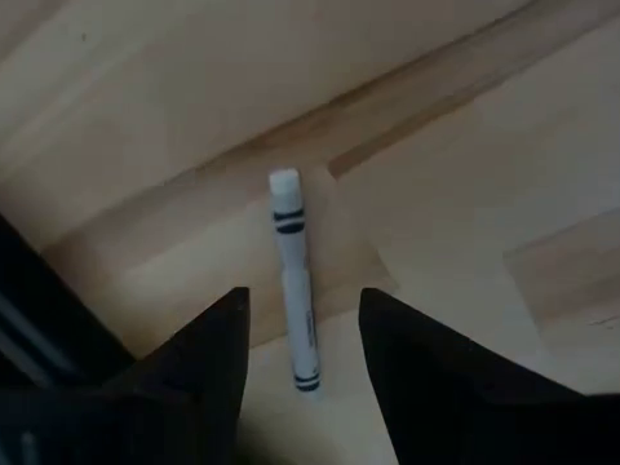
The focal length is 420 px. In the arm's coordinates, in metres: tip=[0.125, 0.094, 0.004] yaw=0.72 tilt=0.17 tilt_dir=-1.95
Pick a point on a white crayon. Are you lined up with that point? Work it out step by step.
White crayon: at (292, 246)
Where the gripper would land: (313, 270)
Offset right in the picture ≈ -0.006 m
Offset up in the picture ≈ 0.008 m
Picture right, in the arm's axes = (cos(yaw), sin(yaw)) = (cos(0.72), sin(0.72)) = (0.752, 0.659)
Picture up, in the arm's axes = (-sin(yaw), cos(yaw)) = (-0.659, 0.752)
Move = offset right × picture right + offset up × picture up = -0.006 × (0.752, 0.659) + 0.008 × (-0.659, 0.752) = (-0.010, 0.002) m
Target = tip + move = (0.125, 0.094) + (-0.010, 0.002) = (0.115, 0.096) m
Distance to move = √((-0.010)² + 0.002²) = 0.010 m
Lined up (within 0.02 m)? 0.010 < 0.02, so yes
